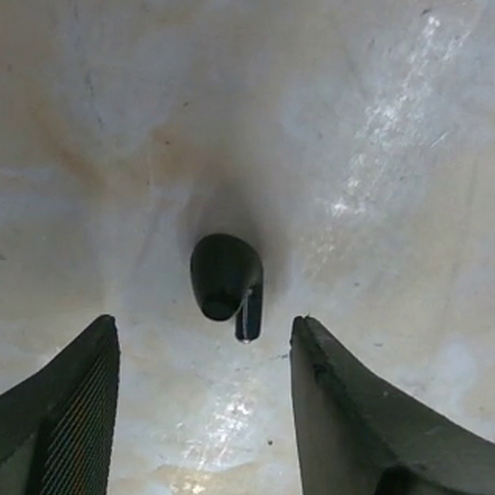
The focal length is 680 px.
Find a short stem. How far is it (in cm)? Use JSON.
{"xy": [224, 276], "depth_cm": 14.2}
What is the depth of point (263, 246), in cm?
15.2
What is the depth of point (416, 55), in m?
0.129
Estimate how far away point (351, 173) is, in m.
0.142
